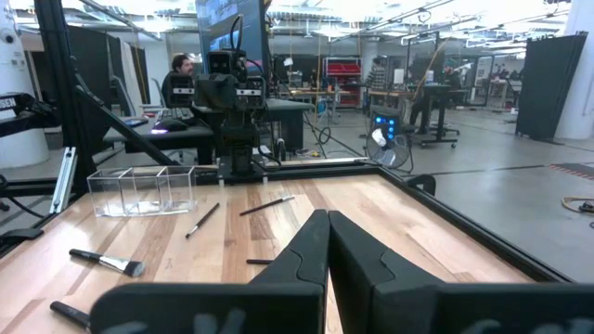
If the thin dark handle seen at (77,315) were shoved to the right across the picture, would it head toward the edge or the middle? the middle
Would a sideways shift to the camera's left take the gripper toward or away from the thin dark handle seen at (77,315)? toward
